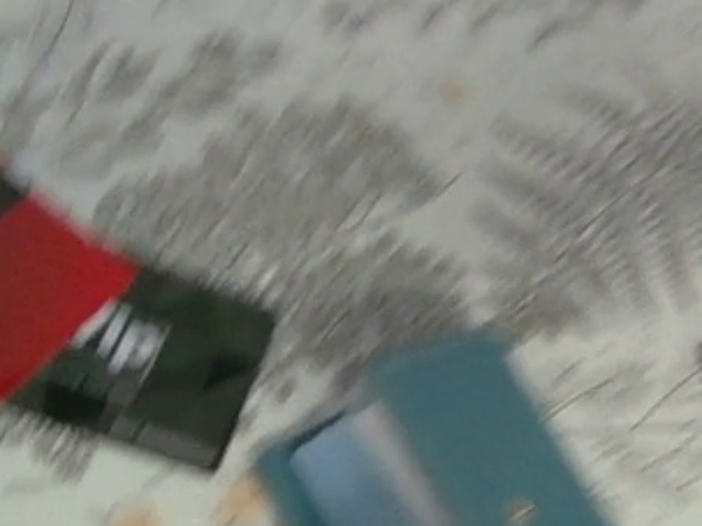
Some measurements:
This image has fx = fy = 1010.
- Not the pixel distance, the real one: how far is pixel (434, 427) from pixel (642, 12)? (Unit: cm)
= 23.1
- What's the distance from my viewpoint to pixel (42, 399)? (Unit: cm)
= 28.7
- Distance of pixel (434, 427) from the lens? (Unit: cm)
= 26.0
